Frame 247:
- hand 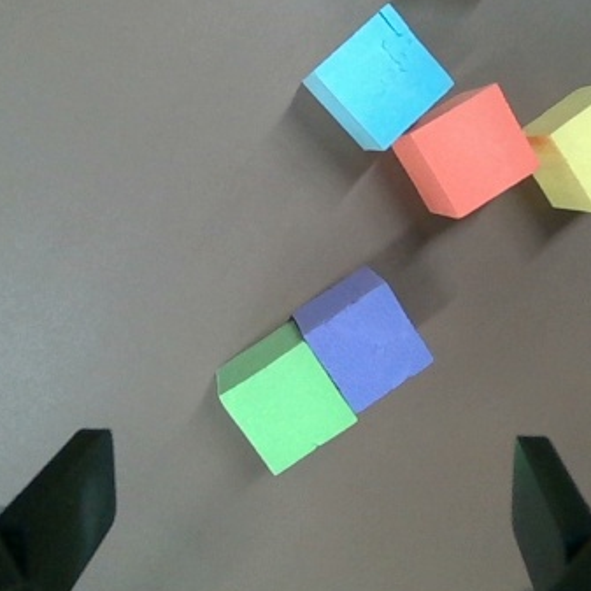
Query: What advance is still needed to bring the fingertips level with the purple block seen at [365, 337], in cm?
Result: 23.7
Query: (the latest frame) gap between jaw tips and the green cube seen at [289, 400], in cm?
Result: 24.0
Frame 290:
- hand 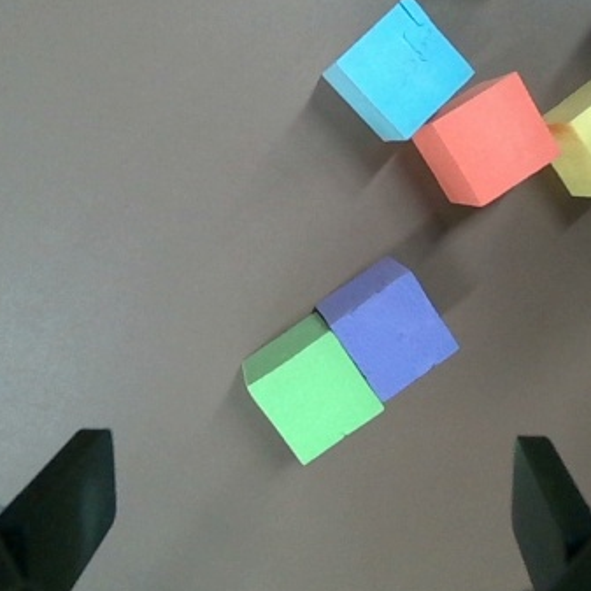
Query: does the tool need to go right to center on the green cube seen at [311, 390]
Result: Nope
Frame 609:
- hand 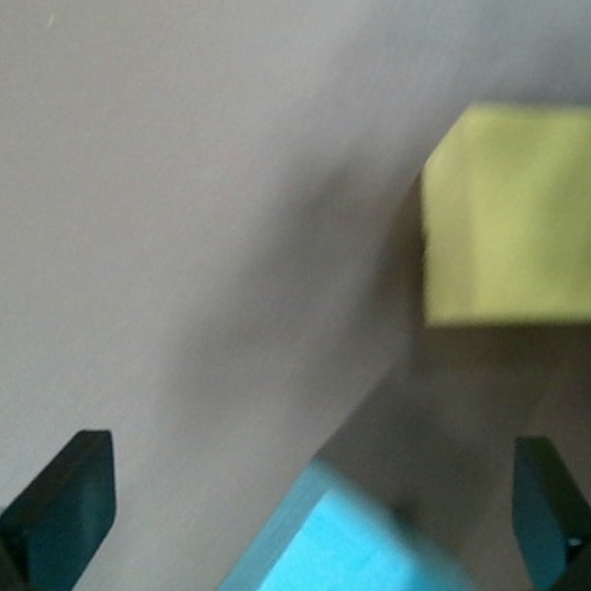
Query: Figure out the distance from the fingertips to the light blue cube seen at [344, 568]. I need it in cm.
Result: 3.0
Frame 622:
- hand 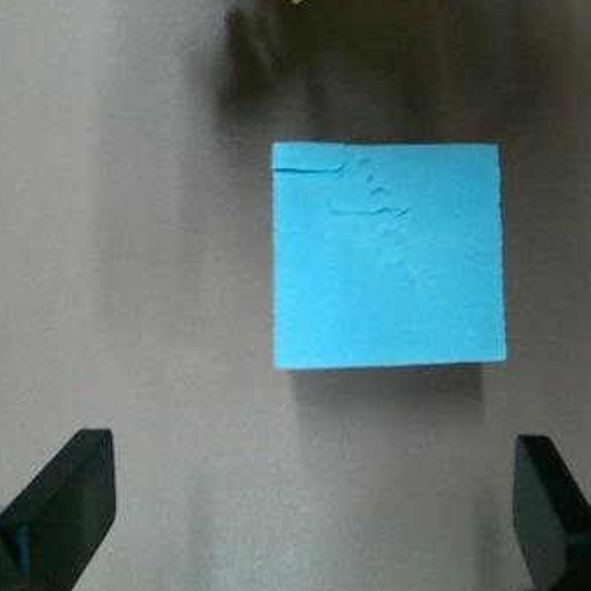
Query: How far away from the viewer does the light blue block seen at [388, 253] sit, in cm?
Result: 18.1
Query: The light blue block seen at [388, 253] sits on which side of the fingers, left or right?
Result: right
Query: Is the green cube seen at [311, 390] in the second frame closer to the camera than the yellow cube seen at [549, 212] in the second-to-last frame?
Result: Nope
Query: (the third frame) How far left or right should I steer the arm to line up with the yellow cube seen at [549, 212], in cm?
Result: right: 6.5
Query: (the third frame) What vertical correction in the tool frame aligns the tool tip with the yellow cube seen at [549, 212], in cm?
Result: up: 6.0
